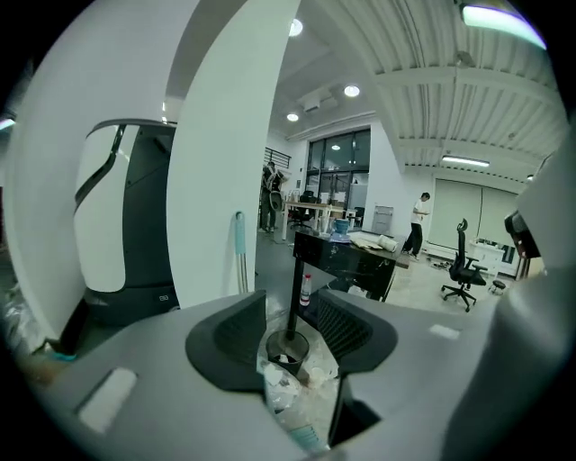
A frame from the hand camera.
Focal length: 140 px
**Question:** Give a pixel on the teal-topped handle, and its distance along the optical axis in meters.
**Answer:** 238,256, 0.32 m

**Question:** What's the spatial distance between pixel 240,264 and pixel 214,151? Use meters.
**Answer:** approximately 0.27 m

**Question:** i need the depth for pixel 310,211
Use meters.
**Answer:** approximately 3.84 m

